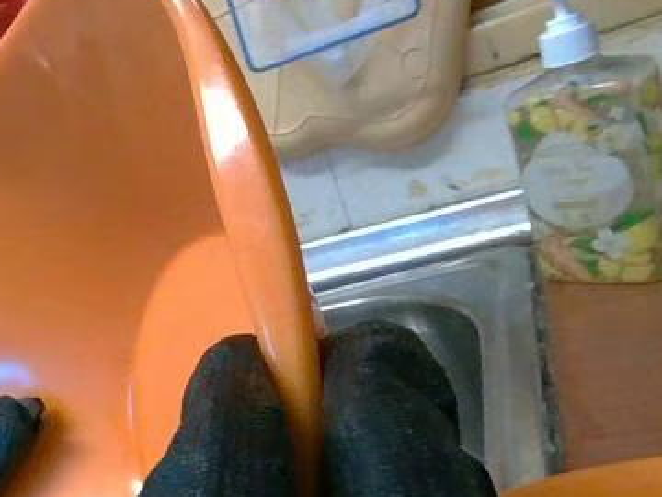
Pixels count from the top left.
Prompt: closer to camera: the soap bottle at (x=585, y=194) or the surface at (x=392, y=219)?
Response: The soap bottle at (x=585, y=194)

Prompt: closer to camera: the surface at (x=583, y=328) or the surface at (x=135, y=345)?
Response: The surface at (x=135, y=345)

Prompt: closer to camera: the surface at (x=554, y=236) or the surface at (x=418, y=28)?
Response: The surface at (x=554, y=236)

